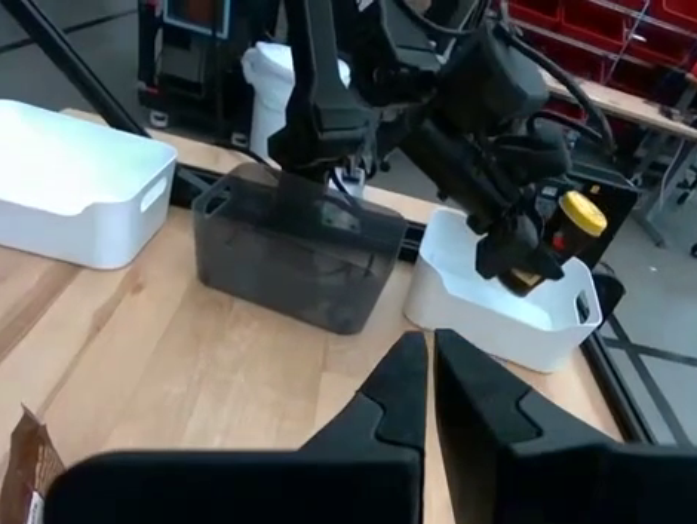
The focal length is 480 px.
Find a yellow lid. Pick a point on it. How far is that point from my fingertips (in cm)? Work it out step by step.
Where the fingertips would meet: pixel (426, 351), depth ≈ 10.9 cm
Yellow lid: pixel (579, 208), depth ≈ 45.6 cm
Ahead = object depth - fingertip depth = 45.6 - 10.9 = 34.7 cm
Right of the fingertips ≈ 17.9 cm
Down from the fingertips ≈ -7.6 cm
Distance = √(ahead² + right² + down²) = √(34.7² + 17.9² + (-7.6)²) = 39.8 cm
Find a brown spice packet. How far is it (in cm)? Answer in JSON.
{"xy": [36, 466], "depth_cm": 20.1}
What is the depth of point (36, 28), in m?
0.461
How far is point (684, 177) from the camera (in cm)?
370.6
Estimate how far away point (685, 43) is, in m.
3.809
